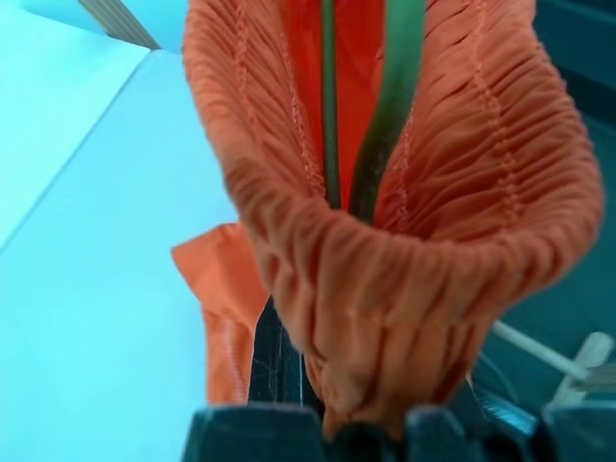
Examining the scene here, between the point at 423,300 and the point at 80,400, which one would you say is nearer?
the point at 423,300

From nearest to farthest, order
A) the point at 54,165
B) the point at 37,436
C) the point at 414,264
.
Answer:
the point at 414,264 < the point at 37,436 < the point at 54,165

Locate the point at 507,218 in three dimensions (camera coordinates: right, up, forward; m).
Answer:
(0.046, 0.003, 0.085)

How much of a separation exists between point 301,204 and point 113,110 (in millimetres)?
516

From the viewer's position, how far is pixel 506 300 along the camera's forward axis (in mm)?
75

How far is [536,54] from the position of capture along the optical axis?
88 mm

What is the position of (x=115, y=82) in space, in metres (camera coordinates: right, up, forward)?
(-0.262, 0.207, 0.524)

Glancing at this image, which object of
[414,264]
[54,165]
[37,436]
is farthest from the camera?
[54,165]

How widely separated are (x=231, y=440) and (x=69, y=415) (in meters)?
0.355

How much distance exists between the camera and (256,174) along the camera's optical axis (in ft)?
0.250

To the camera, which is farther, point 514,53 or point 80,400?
point 80,400

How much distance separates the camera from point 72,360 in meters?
0.345

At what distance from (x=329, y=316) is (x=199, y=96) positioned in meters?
0.057

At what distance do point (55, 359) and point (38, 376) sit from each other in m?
0.021

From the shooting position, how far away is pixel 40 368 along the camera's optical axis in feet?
1.157

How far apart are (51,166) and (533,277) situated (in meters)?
0.560

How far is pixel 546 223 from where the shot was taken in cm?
7.8

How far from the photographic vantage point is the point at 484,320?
7.6cm

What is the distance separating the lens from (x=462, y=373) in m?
0.080

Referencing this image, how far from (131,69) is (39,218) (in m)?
0.235

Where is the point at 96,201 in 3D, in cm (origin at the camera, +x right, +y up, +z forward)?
(-23.6, 3.3, 43.0)

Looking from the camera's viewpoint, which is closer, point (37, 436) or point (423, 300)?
point (423, 300)

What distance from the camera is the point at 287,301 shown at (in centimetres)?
8.0
